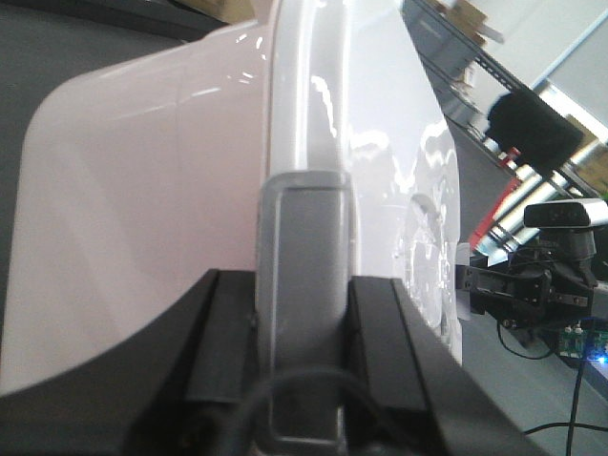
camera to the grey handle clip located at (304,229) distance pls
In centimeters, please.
10.0 centimeters

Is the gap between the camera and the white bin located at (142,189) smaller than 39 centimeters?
yes

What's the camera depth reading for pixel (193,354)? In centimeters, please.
8.5 centimeters

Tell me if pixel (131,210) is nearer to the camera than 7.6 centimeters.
no

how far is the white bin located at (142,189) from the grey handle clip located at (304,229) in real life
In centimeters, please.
9.0 centimeters

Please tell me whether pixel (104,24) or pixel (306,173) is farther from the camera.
pixel (104,24)

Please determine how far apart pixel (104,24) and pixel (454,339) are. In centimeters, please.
84.5 centimeters

